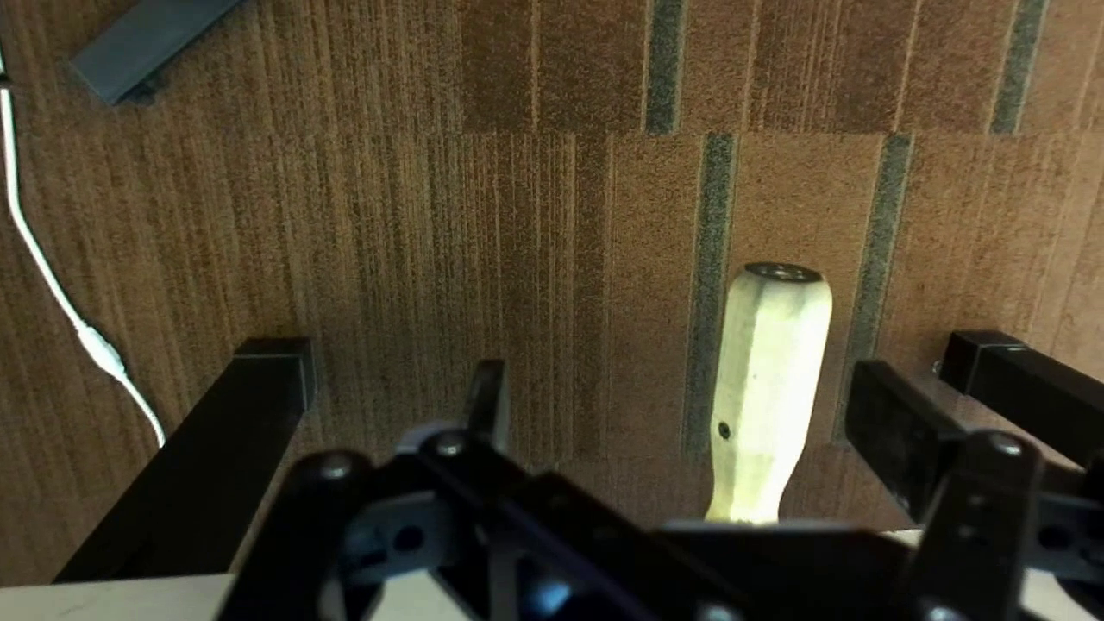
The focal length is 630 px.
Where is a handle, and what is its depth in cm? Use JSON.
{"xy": [771, 389], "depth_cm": 21.3}
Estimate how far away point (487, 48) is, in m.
0.895
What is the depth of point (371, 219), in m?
0.958
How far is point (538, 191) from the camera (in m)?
0.977
